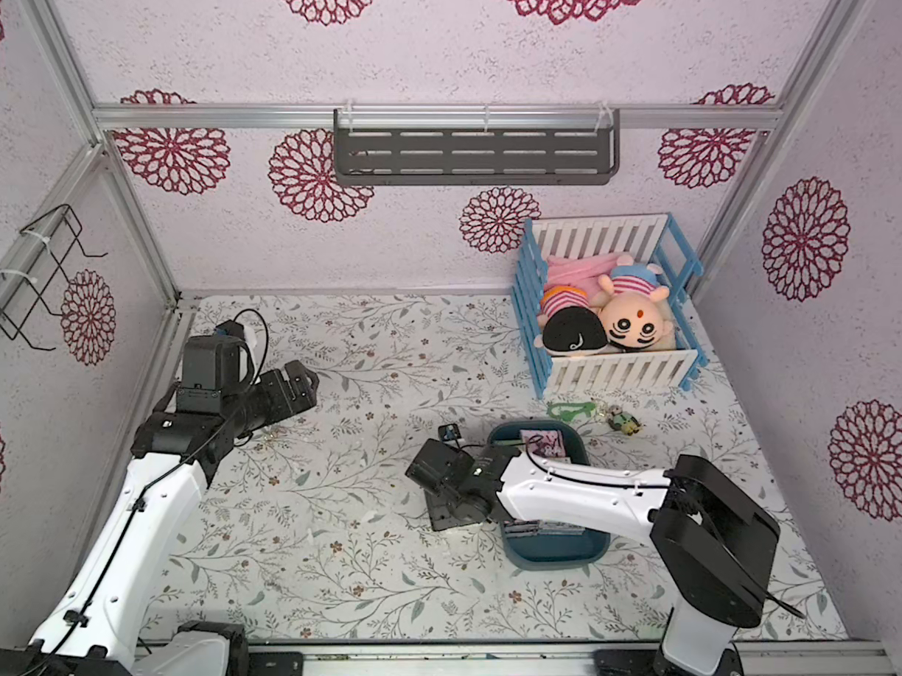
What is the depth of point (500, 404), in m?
1.06
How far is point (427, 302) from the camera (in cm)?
123.4
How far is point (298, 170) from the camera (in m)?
1.06
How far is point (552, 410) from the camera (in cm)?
104.5
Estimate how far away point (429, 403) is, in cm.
105.8
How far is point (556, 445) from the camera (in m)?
0.93
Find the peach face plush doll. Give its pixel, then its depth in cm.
(631, 299), 104.2 cm
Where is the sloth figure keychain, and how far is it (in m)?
(626, 423), 1.009 m
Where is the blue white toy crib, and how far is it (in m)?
(658, 238), 1.123 m
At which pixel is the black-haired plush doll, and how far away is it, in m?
(577, 327), 1.004 m
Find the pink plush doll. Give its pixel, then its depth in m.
(575, 279), 1.139 m
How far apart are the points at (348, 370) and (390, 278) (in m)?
0.27
